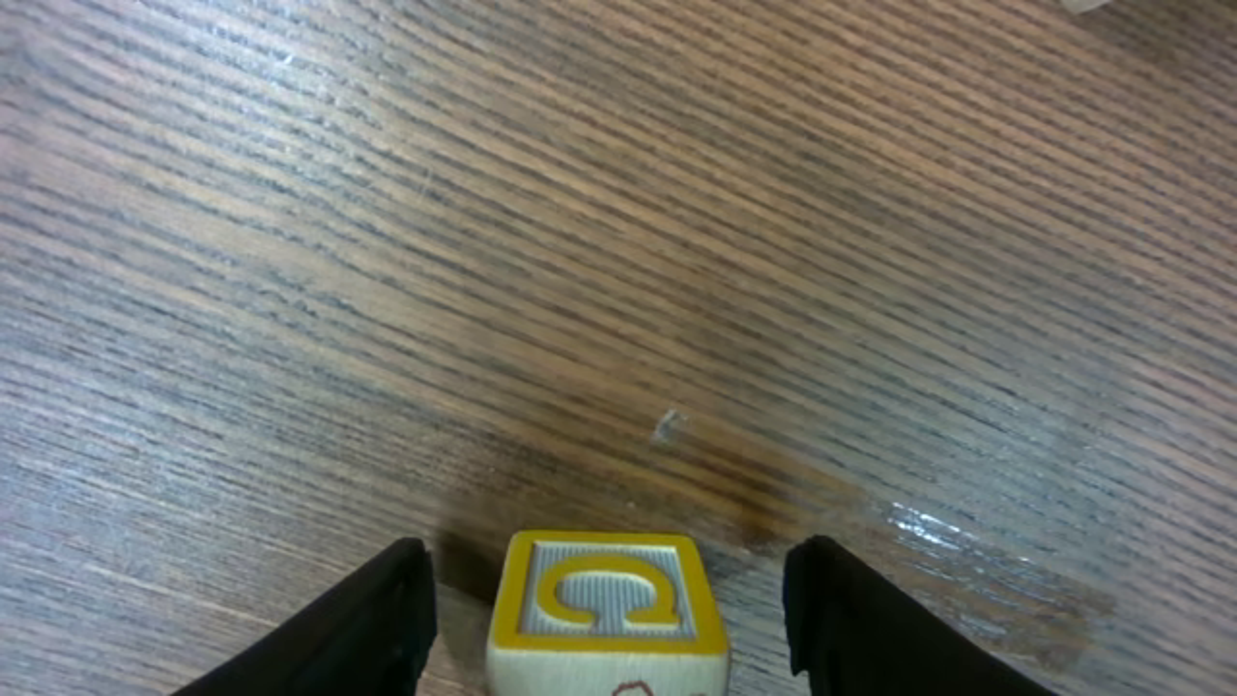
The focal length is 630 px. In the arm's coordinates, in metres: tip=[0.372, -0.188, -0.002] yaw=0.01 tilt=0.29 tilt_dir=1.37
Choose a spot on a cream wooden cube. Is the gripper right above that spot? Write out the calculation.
Cream wooden cube: at (607, 629)
Where the gripper would land: (615, 571)
Offset right in the picture ≈ -0.002 m
Offset up in the picture ≈ 0.002 m
Picture right, in the arm's axes = (cos(yaw), sin(yaw)) = (cos(0.01), sin(0.01)) = (1.000, 0.010)
Picture up, in the arm's axes = (-sin(yaw), cos(yaw)) = (-0.010, 1.000)
Move = offset right × picture right + offset up × picture up = -0.002 × (1.000, 0.010) + 0.002 × (-0.010, 1.000) = (-0.002, 0.002) m
New position = tip + move = (0.372, -0.188) + (-0.002, 0.002) = (0.370, -0.186) m
Length of the move = √((-0.002)² + 0.002²) = 0.003 m
Lined up (within 0.02 m)? 0.003 < 0.02, so yes
